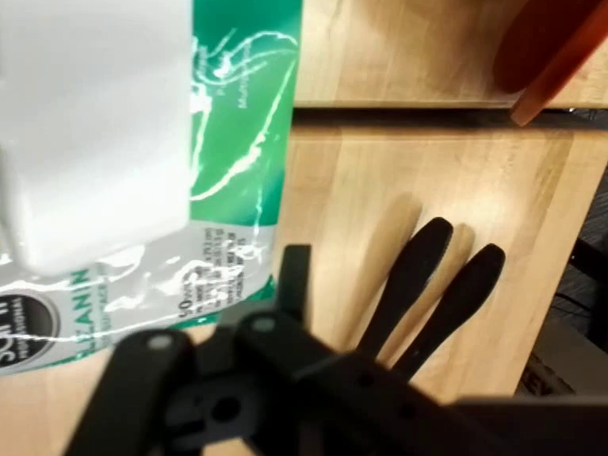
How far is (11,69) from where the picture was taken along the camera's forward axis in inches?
6.41

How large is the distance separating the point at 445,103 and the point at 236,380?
23.6 cm

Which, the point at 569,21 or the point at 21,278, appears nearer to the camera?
the point at 21,278

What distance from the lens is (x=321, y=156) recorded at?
0.289 metres

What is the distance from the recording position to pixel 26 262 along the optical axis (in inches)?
7.52

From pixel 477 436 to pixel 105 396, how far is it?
0.059 m

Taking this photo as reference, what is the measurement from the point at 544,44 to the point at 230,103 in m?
0.204

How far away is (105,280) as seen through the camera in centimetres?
21.9

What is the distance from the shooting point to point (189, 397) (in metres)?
0.110

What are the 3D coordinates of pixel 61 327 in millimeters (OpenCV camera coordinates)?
(-86, 36, 221)

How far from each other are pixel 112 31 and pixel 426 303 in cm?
26.9

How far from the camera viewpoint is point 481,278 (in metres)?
0.373

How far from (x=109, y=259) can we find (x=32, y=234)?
0.033 meters

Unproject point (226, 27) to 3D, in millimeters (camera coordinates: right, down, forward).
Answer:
(-26, -68, 199)

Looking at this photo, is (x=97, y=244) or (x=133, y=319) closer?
(x=97, y=244)

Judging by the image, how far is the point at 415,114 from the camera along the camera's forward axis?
31.8 centimetres

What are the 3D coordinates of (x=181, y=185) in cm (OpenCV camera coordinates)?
(-4.4, -1.6, 21.5)

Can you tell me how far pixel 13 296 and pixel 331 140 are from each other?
152 millimetres

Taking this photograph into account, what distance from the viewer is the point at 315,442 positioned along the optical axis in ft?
0.318

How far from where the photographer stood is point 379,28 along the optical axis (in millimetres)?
268

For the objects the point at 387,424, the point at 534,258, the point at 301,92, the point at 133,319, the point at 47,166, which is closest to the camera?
the point at 387,424

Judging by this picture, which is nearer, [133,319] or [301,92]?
[133,319]

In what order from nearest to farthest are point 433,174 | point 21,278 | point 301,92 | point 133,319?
point 21,278, point 133,319, point 301,92, point 433,174
